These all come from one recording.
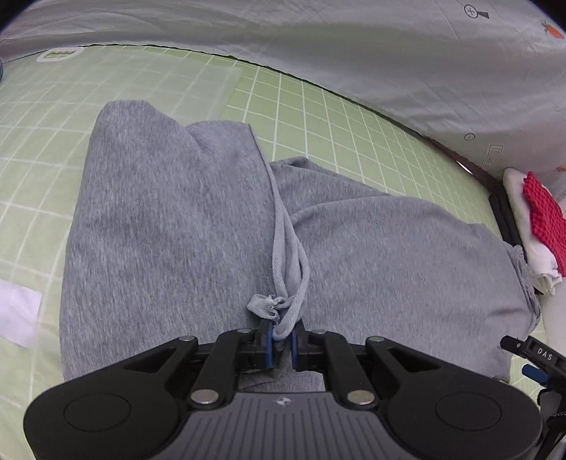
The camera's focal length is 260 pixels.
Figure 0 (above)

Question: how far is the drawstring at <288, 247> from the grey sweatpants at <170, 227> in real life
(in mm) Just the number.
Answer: 77

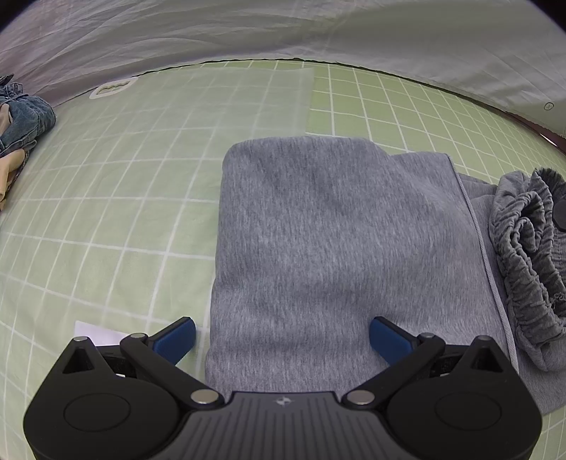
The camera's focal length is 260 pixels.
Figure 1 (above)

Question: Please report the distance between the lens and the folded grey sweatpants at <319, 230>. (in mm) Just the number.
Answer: 147

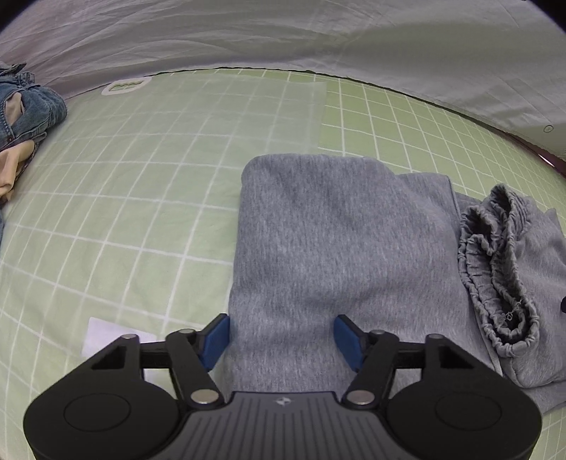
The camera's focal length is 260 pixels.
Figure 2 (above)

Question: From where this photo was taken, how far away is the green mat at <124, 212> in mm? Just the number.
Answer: 194

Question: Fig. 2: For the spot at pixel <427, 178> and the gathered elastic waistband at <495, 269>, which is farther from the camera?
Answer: spot at pixel <427, 178>

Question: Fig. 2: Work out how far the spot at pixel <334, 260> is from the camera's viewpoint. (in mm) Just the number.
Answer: 155

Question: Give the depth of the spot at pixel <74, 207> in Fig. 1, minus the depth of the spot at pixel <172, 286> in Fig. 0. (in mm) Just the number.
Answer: 48

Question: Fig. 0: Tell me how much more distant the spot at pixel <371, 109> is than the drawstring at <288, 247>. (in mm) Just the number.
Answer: 262

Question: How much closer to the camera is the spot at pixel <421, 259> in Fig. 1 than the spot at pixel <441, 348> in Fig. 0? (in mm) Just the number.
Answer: 83

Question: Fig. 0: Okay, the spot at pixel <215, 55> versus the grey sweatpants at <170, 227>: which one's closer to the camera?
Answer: grey sweatpants at <170, 227>

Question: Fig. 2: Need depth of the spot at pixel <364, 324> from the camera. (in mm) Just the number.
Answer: 152

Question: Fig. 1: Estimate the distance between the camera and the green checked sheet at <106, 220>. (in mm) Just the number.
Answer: 181

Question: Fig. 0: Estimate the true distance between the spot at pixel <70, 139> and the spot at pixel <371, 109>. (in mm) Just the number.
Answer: 491

